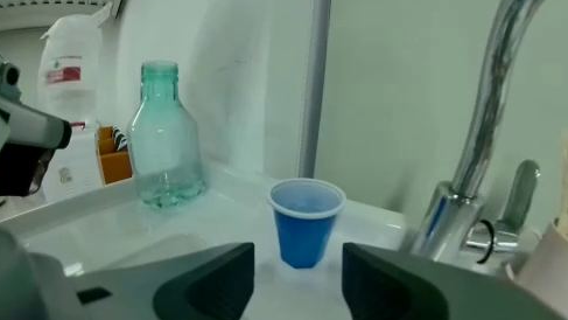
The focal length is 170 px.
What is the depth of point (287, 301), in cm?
13.9
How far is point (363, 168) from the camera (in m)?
0.33
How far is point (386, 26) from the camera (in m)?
0.26
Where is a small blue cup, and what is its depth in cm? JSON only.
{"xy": [304, 223], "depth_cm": 14.8}
